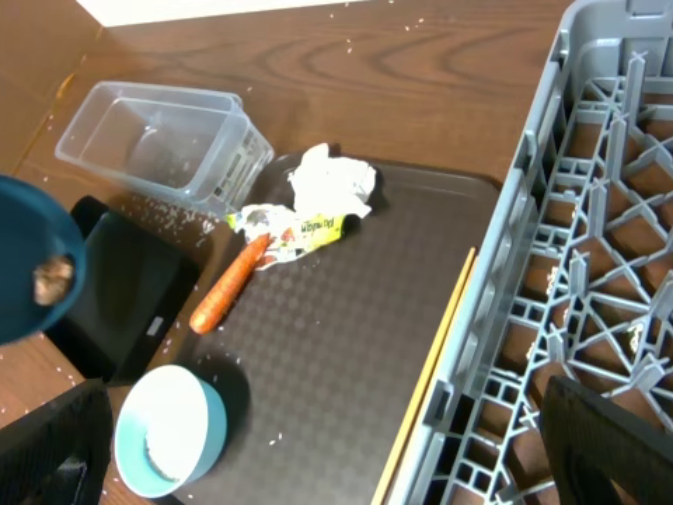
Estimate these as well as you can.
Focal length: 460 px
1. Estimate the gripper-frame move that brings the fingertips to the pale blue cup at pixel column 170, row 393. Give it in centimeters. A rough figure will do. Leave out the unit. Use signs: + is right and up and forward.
(-17, -26, 30)
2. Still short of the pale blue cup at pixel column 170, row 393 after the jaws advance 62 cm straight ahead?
No.
